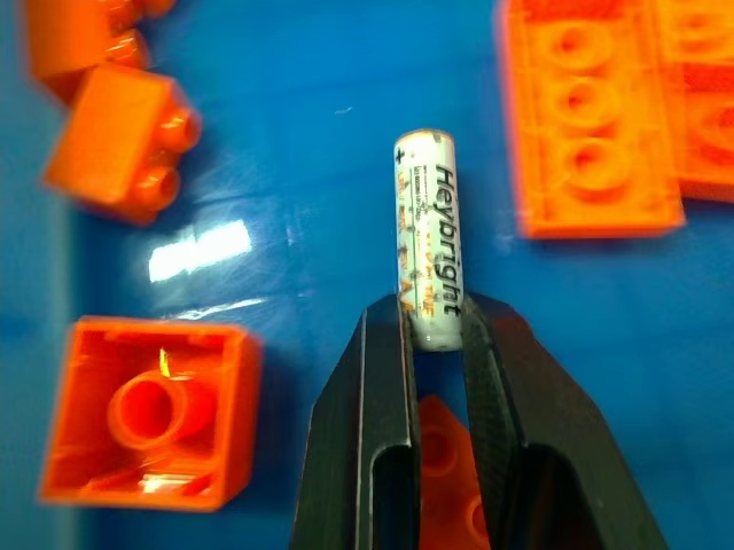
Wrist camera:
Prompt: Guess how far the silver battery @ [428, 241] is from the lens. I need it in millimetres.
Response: 99 millimetres.

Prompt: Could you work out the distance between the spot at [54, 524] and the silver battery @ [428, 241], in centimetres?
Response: 10.3 centimetres.

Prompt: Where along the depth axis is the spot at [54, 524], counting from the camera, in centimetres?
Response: 9.8 centimetres.

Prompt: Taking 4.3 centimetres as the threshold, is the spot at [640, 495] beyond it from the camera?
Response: Yes.

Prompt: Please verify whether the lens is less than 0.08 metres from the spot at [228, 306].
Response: No.

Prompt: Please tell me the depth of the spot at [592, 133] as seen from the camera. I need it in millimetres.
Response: 103 millimetres.

